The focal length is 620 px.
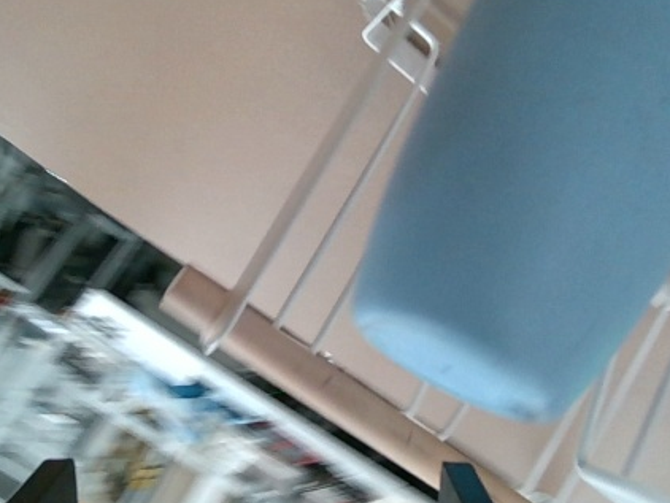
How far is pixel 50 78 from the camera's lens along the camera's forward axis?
1.738 ft

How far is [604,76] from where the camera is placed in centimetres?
12.9

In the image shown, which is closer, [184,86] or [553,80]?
[553,80]

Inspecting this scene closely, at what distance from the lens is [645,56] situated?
13.0 cm

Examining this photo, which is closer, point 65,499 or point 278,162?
point 65,499

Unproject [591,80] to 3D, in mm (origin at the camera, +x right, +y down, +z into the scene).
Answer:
(52, -35, 130)

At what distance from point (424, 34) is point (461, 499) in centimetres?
20.9

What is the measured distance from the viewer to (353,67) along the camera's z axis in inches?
12.80

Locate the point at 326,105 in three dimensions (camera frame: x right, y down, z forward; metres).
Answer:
(-0.006, -0.086, 0.366)

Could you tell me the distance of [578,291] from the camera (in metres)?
0.122

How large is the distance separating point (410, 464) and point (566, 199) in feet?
0.318

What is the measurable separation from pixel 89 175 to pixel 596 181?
2.235ft

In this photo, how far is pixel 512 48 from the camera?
141 millimetres

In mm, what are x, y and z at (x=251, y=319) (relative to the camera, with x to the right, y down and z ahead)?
(-23, 19, 166)

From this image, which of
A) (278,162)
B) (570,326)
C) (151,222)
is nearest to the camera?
(570,326)

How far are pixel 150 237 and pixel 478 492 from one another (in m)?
0.727

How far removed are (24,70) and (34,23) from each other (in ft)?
0.327

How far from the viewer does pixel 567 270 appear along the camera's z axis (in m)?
0.121

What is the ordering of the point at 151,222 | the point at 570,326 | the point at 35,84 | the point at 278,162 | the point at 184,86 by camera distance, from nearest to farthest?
1. the point at 570,326
2. the point at 184,86
3. the point at 278,162
4. the point at 35,84
5. the point at 151,222

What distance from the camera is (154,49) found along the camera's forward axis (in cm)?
40.5

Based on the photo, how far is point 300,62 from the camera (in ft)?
1.121

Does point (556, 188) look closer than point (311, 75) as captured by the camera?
Yes
